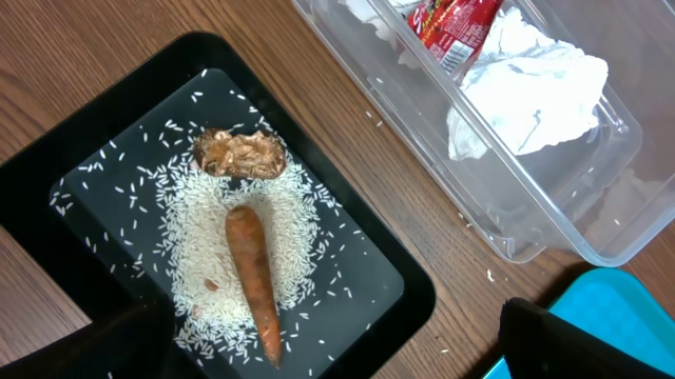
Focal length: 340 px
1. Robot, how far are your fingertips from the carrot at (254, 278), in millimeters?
That's about 165 millimeters.
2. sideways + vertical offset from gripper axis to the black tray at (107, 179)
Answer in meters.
The gripper should go 0.176 meters left and 0.034 meters down.
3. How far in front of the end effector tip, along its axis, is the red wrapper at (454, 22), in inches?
Approximately 9.6 inches.
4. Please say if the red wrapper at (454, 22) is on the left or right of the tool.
Right, no doubt.
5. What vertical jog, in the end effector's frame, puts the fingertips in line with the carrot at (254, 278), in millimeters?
For the arm to point straight at the carrot at (254, 278), its up/down shift in the gripper's own frame is 92 millimeters down.
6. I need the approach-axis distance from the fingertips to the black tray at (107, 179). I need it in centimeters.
16.5 centimeters.
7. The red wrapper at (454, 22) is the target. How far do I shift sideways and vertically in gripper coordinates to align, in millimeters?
It's 95 millimeters right and 74 millimeters up.
